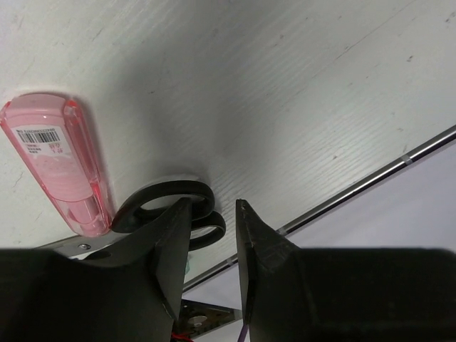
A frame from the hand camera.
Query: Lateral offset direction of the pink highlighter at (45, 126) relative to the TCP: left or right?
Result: left
